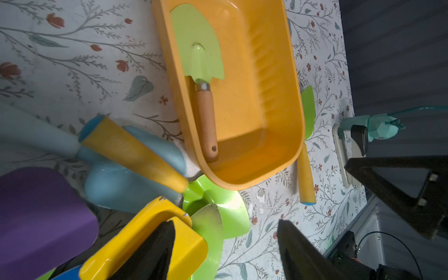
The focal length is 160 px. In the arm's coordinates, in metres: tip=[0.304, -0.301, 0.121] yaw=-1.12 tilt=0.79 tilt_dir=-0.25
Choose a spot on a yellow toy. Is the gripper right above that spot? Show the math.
Yellow toy: at (187, 249)
Where the gripper would land: (176, 195)
Offset right in the image ≈ 0.009 m
Offset up in the image ≈ -0.051 m
Image right, in the arm's axes = (cos(yaw), sin(yaw)) = (cos(-1.12), sin(-1.12)) = (0.436, -0.900)
Image up, in the arm's axes = (-sin(yaw), cos(yaw)) = (0.900, 0.436)
Move = offset right × image right + offset up × image up = 0.009 × (0.436, -0.900) + (-0.051) × (0.900, 0.436) = (-0.042, -0.030) m
Target = tip + move = (0.304, -0.301) + (-0.042, -0.030) = (0.262, -0.331) m
Length of the move = √((-0.042)² + (-0.030)²) = 0.052 m
Lined up (within 0.02 m)? 0.052 ≥ 0.02, so no
